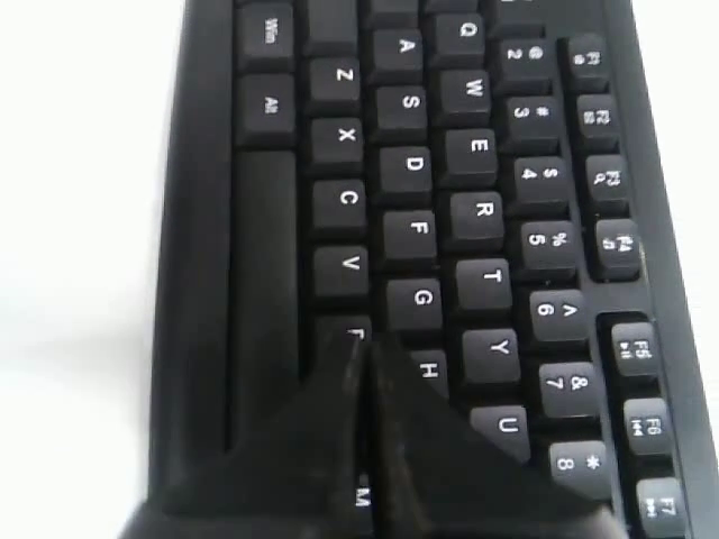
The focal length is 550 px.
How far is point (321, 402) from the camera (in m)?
0.086
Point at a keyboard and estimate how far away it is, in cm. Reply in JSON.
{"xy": [425, 171], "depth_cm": 15.6}
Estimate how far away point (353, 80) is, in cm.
16.2
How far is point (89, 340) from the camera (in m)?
0.158
